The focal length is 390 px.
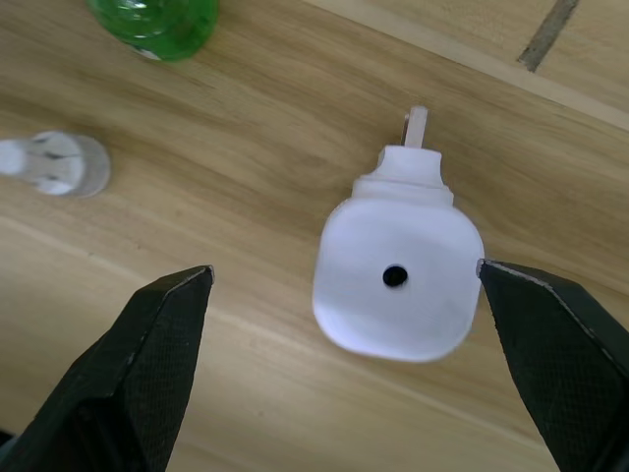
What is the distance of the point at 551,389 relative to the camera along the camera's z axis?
72 millimetres

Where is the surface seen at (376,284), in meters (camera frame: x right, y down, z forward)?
(0.018, 0.015, 0.112)

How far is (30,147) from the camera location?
0.14 metres

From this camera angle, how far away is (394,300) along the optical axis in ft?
0.36

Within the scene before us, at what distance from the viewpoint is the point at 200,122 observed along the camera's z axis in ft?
0.51

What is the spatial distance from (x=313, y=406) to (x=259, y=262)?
6.5cm

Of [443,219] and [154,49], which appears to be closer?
[443,219]

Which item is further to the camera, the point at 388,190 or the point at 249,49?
the point at 249,49

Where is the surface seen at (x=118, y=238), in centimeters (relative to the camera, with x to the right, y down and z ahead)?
(-8.3, 0.2, 16.1)

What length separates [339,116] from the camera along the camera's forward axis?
0.15 metres

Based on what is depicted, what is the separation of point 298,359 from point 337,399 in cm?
2.4

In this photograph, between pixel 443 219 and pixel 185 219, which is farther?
pixel 185 219

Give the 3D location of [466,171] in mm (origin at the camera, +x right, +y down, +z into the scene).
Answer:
(59, -24, 149)

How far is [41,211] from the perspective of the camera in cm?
16.2

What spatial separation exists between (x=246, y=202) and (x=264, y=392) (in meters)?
0.08

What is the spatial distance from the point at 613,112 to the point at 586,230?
0.05m

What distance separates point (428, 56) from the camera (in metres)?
0.15

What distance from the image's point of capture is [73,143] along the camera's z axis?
0.482 feet

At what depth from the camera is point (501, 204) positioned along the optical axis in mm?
149

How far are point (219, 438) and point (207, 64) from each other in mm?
156

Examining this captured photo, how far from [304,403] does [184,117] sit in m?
0.13
